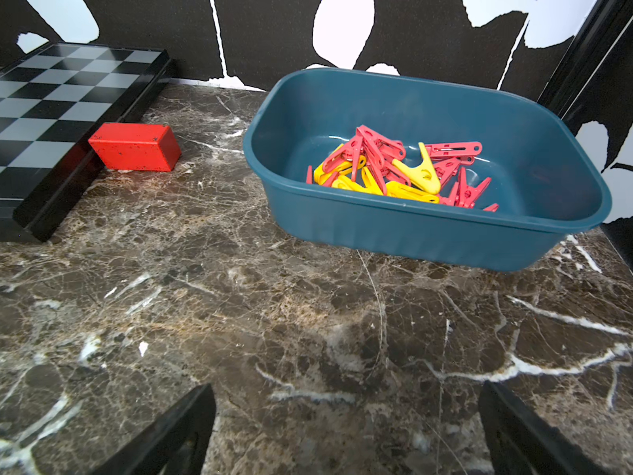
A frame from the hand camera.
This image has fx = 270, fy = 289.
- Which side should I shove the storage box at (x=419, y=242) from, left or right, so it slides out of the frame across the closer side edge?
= left
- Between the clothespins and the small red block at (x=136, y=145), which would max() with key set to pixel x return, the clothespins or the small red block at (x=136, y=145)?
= the clothespins
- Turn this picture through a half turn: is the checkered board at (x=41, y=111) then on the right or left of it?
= right
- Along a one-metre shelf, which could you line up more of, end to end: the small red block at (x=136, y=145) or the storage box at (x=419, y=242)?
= the small red block
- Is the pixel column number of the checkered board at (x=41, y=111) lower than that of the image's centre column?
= yes
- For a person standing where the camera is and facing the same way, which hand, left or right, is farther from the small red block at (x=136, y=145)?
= right
